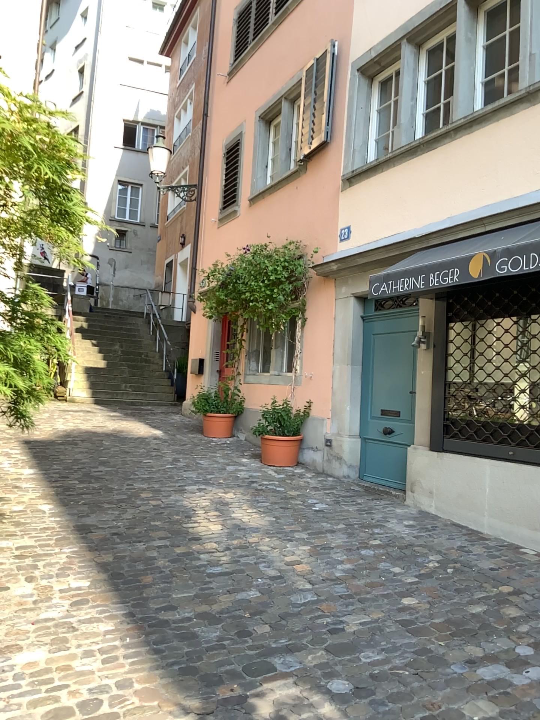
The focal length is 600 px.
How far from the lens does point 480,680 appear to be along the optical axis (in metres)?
2.55

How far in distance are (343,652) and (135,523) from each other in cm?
214

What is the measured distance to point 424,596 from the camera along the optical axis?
3406mm

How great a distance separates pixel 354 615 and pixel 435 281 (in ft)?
8.22

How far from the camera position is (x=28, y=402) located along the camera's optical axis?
2.57m

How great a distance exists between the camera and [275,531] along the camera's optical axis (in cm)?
443

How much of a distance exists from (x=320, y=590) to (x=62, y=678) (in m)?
1.50

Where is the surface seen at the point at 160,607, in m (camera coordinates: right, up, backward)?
(-0.57, -1.29, -3.10)

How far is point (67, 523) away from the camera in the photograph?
435 cm

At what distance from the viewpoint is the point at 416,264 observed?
192 inches

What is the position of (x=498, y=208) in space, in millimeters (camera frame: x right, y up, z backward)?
(1805, 1193, -4758)

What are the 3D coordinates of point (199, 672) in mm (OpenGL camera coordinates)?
(-302, -1330, -2527)

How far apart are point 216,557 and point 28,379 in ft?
6.17

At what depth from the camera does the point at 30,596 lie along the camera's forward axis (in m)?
3.16

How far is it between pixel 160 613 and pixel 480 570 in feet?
6.84

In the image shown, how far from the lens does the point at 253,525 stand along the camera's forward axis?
4520 millimetres

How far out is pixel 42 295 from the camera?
2264 mm
